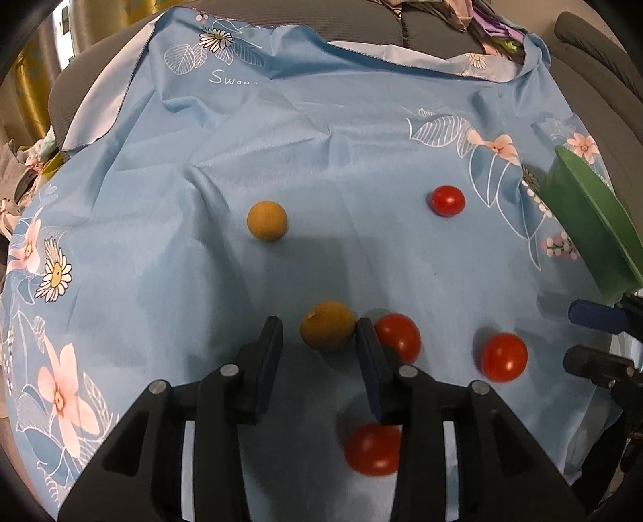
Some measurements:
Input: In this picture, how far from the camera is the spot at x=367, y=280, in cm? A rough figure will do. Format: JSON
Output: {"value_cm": 15}
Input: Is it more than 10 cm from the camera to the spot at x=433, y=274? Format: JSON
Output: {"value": true}
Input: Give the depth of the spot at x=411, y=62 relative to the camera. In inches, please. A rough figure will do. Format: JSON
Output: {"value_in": 14}
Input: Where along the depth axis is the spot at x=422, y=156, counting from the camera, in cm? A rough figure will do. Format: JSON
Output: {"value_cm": 20}
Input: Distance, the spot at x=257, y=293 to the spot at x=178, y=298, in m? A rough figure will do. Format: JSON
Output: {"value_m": 0.05}
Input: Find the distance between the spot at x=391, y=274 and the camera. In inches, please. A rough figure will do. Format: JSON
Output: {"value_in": 6}
